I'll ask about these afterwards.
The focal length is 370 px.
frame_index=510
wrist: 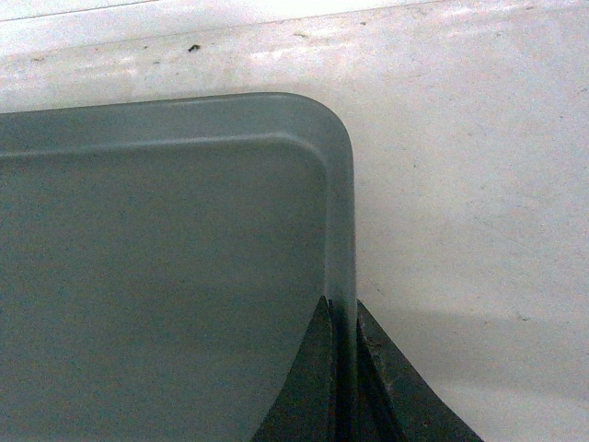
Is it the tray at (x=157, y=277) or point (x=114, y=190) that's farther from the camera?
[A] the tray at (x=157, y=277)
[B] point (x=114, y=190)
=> [B]
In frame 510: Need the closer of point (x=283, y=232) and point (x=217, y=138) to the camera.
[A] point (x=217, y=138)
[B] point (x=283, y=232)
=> [B]
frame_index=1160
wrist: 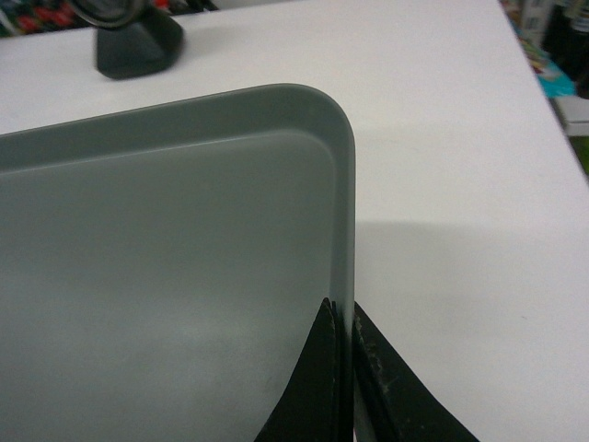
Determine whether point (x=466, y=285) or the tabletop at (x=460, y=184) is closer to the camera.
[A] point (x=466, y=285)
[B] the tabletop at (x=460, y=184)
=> [A]
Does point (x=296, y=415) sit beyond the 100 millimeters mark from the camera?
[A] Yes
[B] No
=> [B]
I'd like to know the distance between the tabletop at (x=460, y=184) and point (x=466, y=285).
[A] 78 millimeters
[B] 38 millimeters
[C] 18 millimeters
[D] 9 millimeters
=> [A]
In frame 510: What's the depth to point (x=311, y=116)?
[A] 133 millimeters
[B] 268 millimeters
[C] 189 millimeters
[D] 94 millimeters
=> [A]
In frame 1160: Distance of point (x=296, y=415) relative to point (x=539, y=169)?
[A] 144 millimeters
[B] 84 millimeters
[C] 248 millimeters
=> [C]
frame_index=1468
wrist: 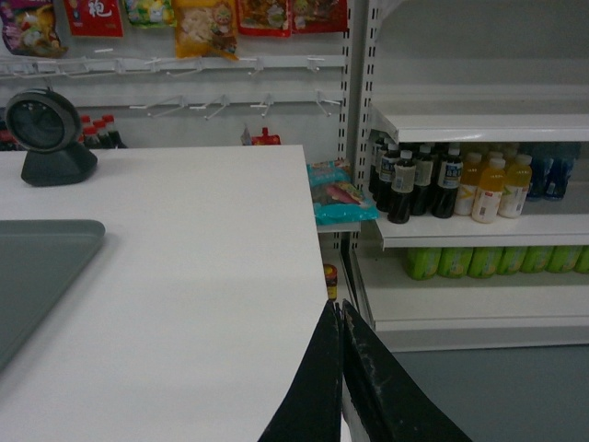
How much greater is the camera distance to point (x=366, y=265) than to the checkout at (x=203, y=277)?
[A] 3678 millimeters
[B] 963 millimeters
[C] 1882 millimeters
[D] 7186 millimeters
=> [B]
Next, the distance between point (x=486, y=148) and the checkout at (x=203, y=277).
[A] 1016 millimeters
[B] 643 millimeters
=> [A]
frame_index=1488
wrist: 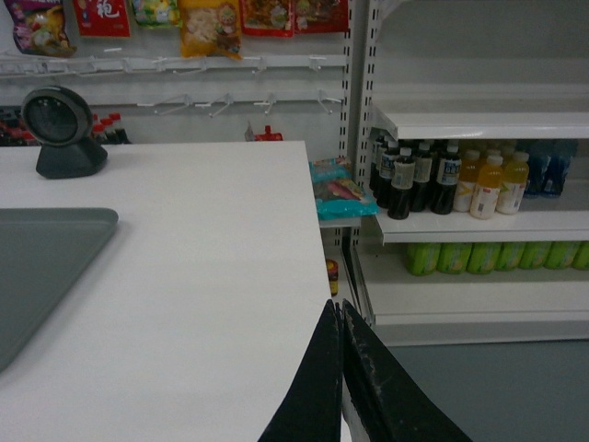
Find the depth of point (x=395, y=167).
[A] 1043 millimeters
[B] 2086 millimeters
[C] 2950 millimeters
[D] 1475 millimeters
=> [A]
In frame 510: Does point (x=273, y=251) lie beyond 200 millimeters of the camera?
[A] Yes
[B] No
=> [B]
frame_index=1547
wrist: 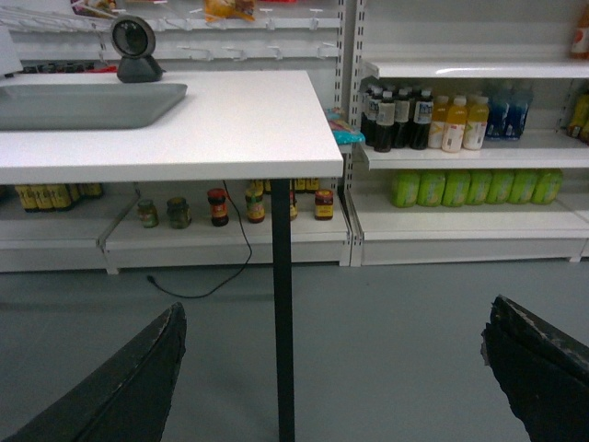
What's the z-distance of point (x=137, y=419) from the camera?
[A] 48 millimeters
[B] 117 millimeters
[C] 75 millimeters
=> [C]
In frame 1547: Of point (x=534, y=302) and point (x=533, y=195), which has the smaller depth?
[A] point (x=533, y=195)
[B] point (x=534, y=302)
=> [B]
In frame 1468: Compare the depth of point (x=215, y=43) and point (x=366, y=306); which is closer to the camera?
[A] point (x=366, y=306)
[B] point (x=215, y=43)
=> [B]
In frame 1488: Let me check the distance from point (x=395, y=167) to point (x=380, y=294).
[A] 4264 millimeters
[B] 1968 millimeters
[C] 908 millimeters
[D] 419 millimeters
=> [D]
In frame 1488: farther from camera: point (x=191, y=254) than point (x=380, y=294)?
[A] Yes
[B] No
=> [B]
